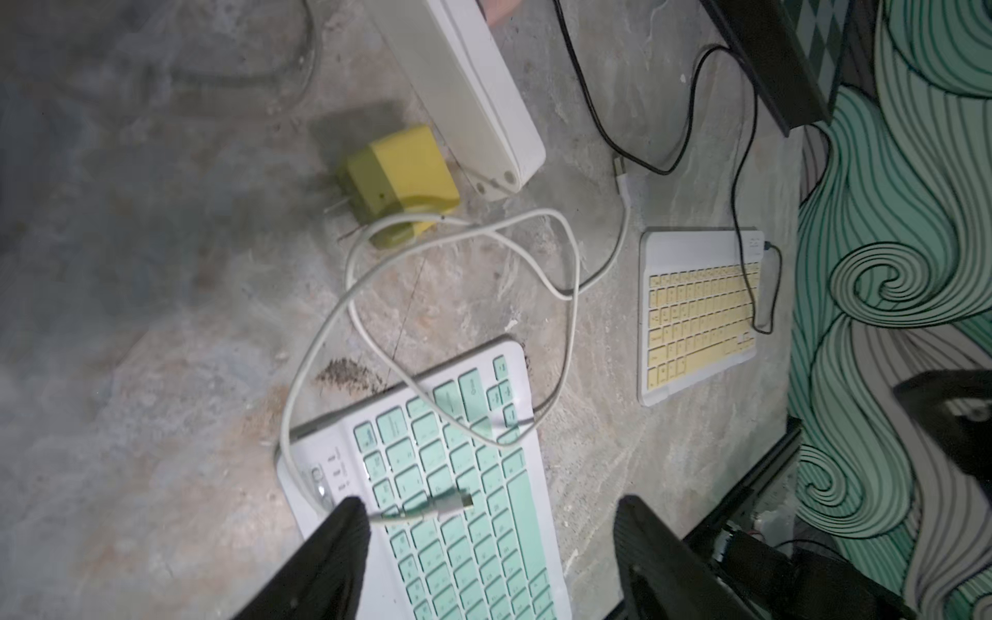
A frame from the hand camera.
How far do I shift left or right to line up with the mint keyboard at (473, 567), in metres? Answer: Left 0.010 m
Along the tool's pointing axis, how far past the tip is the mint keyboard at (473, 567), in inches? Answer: 2.9 in
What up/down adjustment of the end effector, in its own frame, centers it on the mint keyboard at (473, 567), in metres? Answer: Down 0.155 m
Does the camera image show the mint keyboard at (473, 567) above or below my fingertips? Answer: Below
